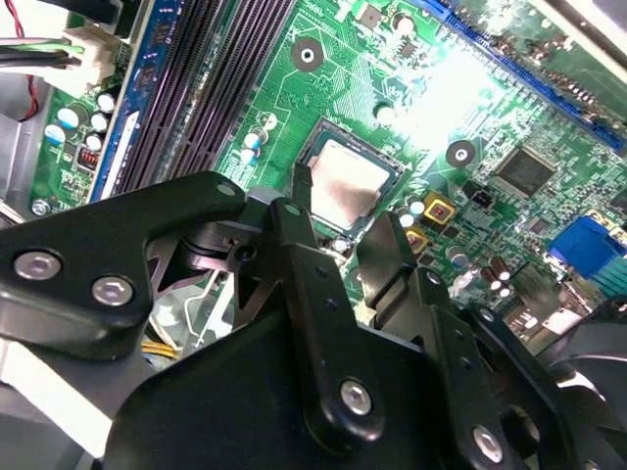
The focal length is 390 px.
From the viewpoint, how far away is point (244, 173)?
169 millimetres

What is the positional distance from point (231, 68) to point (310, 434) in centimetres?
12.8

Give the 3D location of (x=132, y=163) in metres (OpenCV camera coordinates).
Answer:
(-0.075, -0.029, 0.160)

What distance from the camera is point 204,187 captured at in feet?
0.34

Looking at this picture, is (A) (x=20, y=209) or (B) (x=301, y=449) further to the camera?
(A) (x=20, y=209)

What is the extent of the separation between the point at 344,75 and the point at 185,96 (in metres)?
0.06

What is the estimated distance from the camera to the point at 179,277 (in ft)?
0.33

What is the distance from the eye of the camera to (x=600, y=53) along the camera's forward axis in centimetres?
7.9

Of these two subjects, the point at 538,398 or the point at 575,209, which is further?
the point at 575,209

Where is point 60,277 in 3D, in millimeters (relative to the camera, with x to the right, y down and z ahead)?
(-41, 7, 62)

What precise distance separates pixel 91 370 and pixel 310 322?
37 millimetres

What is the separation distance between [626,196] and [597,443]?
0.418 ft

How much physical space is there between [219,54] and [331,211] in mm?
77

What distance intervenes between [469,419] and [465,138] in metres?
0.12

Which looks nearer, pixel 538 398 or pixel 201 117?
pixel 538 398

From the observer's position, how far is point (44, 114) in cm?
16.5

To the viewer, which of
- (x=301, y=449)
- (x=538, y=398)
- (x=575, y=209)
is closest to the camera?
(x=301, y=449)

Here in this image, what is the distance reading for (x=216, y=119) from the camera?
0.497ft

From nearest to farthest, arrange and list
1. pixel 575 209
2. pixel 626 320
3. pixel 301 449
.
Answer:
pixel 301 449
pixel 626 320
pixel 575 209

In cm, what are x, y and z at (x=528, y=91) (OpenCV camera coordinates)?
(8.4, -5.5, 15.0)

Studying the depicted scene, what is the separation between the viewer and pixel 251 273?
11.0cm

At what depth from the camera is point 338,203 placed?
0.17 metres

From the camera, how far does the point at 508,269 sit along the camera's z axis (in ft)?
0.60
